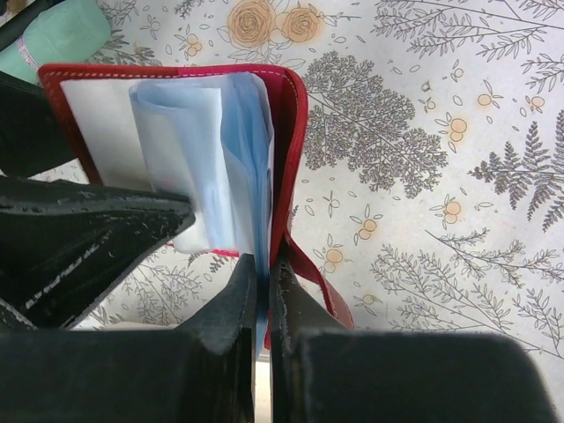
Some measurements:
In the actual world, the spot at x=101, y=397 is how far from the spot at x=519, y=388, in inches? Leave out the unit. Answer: 1.3
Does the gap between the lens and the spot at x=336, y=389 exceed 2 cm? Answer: yes
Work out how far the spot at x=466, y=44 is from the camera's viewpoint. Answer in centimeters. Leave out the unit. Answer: 27.7
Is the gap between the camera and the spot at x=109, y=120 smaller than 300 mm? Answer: yes
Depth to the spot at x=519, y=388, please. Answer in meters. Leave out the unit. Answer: 0.031
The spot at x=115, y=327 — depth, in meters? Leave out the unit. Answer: 0.350
